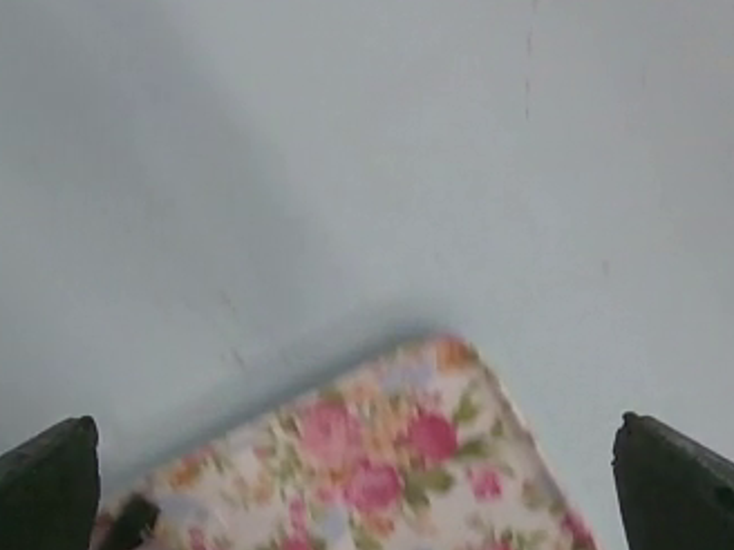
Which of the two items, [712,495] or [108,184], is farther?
[108,184]

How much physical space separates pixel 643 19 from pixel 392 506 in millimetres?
242

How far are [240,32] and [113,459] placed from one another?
220 millimetres

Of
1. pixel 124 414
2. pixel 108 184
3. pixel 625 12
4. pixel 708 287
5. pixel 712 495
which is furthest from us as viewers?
pixel 124 414

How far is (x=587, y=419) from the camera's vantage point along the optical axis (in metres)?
0.390

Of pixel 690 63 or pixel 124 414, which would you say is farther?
pixel 124 414

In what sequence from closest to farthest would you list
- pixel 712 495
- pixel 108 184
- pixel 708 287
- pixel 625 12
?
pixel 712 495 → pixel 625 12 → pixel 708 287 → pixel 108 184

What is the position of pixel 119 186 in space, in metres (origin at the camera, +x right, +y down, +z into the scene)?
(-0.111, -0.039, 0.395)

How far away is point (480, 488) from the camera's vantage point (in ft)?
1.333

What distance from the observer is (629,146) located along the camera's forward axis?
0.353 m

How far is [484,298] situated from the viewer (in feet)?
1.253

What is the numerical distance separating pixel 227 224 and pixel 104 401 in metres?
0.115

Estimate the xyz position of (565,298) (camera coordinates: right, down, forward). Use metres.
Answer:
(0.085, 0.010, 0.376)

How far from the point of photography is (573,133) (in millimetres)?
355

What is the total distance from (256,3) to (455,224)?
12.2 centimetres

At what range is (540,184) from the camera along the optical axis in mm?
364

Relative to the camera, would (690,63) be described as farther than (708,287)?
No

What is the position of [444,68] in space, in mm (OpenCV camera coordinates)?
(31, -83, 357)

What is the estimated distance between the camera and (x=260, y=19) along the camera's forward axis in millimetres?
364

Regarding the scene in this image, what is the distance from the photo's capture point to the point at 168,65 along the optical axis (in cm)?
37.6

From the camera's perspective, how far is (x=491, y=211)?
1.216ft

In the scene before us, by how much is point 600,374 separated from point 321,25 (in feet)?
0.624

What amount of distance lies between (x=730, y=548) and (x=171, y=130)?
0.325 metres
